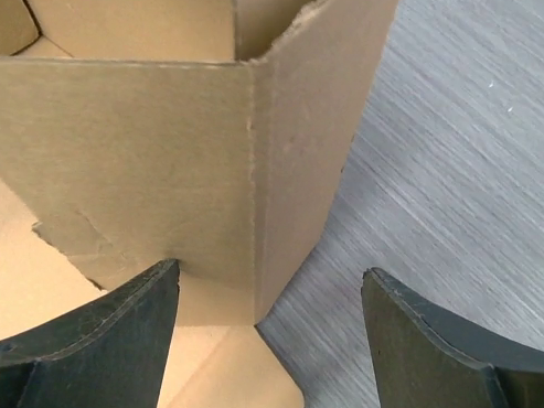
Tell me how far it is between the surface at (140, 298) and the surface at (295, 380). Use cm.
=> I get 15.1 cm.
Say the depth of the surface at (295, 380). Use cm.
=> 23.2 cm from the camera.
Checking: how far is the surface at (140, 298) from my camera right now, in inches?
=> Approximately 4.2 in.
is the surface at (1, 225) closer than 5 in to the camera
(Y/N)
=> N
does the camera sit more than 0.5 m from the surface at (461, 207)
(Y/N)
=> N
